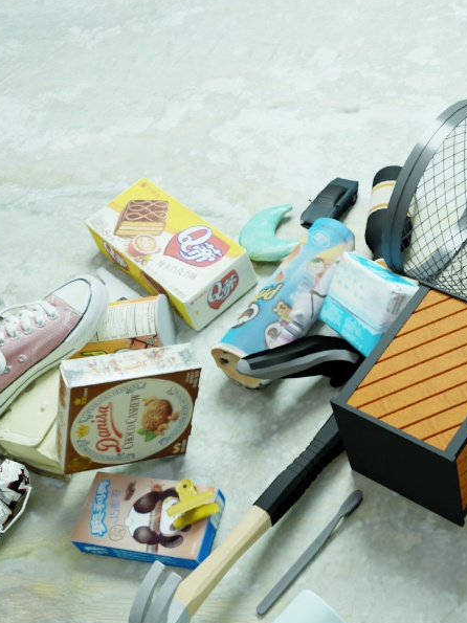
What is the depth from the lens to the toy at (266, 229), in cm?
126.0
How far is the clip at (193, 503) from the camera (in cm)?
101.8
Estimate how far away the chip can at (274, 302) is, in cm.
116.5
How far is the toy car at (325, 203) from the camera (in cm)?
126.5
